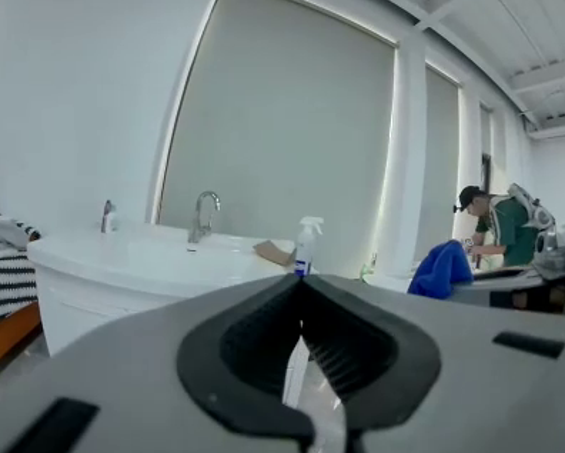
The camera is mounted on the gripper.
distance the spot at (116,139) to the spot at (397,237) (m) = 1.90
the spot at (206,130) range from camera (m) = 1.14
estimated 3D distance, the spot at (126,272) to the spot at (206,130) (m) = 0.88
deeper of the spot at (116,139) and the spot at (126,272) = spot at (116,139)
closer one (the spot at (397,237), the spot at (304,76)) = spot at (304,76)
